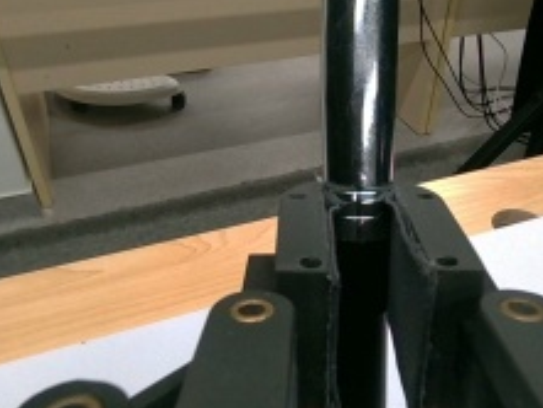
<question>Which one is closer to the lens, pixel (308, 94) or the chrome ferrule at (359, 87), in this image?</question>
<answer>chrome ferrule at (359, 87)</answer>
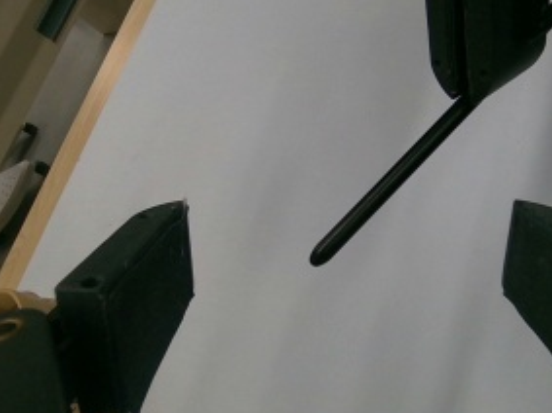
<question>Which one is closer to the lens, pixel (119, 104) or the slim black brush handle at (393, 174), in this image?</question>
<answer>slim black brush handle at (393, 174)</answer>
